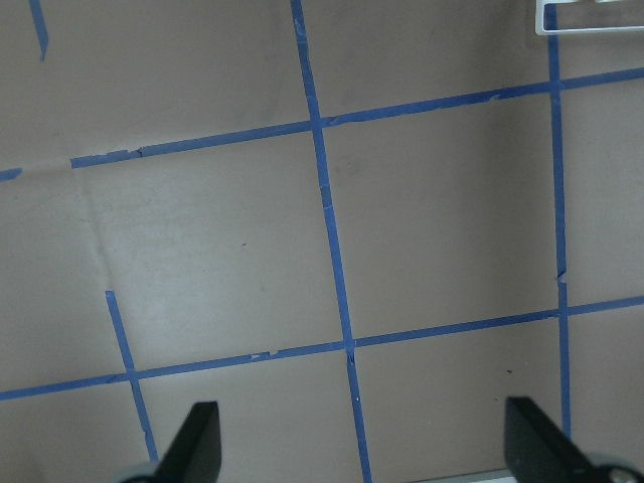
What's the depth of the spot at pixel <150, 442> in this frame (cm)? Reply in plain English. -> As far as I can tell, the spot at pixel <150, 442> is 54.9 cm from the camera.
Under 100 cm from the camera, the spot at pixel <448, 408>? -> yep
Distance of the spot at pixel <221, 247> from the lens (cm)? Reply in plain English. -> Looking through the camera, the spot at pixel <221, 247> is about 49.4 cm away.
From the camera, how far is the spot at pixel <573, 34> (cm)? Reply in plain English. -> The photo places the spot at pixel <573, 34> at a depth of 44.8 cm.
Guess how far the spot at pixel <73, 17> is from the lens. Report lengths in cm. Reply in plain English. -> From where the picture was taken, the spot at pixel <73, 17> is about 44.1 cm away.
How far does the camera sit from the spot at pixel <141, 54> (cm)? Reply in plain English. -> The spot at pixel <141, 54> sits 44.9 cm from the camera.
